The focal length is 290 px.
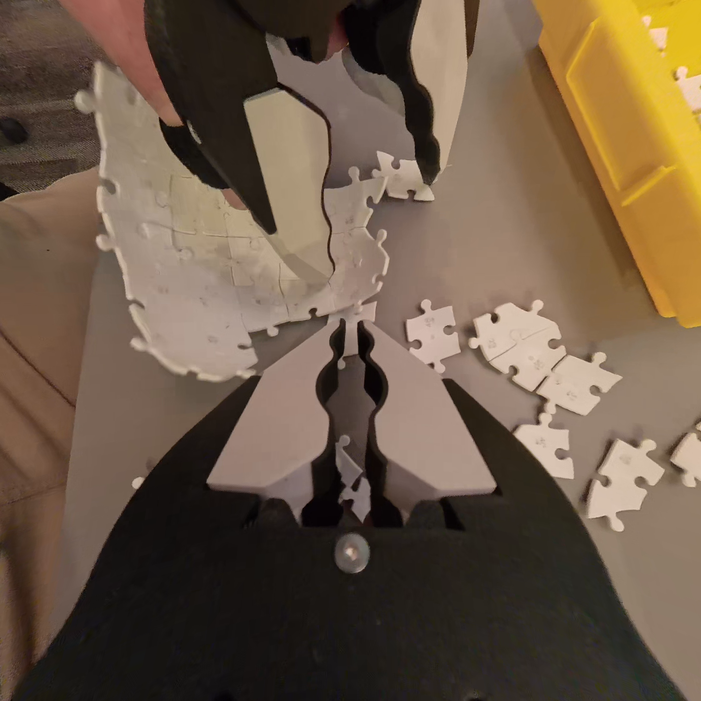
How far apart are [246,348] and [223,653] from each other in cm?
11.7

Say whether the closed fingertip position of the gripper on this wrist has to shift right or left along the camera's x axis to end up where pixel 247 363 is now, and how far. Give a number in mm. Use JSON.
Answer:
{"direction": "left", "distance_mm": 48}

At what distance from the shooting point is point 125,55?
0.078 metres

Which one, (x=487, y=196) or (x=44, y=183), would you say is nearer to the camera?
(x=487, y=196)

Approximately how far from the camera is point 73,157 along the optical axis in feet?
3.451

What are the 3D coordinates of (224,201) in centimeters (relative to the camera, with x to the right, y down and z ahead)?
(-6.5, -7.7, 15.2)

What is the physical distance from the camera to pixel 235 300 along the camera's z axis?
0.152m

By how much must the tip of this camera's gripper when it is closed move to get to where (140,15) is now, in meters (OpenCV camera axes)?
(-0.053, -0.068, -0.079)

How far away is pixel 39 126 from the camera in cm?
108.2

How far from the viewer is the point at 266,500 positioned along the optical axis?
6.1 cm

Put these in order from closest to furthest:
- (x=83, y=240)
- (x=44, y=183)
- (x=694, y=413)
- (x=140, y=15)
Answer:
1. (x=140, y=15)
2. (x=694, y=413)
3. (x=83, y=240)
4. (x=44, y=183)

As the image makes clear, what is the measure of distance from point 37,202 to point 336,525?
1.120 ft

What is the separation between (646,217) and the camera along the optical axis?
0.427 ft

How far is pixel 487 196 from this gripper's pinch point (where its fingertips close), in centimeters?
11.2

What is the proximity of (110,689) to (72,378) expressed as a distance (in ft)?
0.809

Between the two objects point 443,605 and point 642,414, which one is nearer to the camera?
point 443,605

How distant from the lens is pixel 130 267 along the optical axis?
0.114 meters

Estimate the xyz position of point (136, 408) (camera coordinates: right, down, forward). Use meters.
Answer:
(-0.121, 0.033, 0.166)

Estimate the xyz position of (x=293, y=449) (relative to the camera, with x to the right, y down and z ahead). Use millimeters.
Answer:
(-14, 24, 72)

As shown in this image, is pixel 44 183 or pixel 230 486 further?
pixel 44 183

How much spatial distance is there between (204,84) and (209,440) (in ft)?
0.282

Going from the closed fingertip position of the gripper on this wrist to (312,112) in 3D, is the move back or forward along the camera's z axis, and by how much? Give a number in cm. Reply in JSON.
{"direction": "back", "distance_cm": 6.3}

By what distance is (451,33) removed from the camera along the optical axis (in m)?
0.105

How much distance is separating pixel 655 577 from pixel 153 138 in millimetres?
291

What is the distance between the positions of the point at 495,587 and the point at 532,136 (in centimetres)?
22.9

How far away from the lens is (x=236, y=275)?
156mm

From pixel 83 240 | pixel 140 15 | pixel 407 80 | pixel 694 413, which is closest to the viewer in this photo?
pixel 140 15
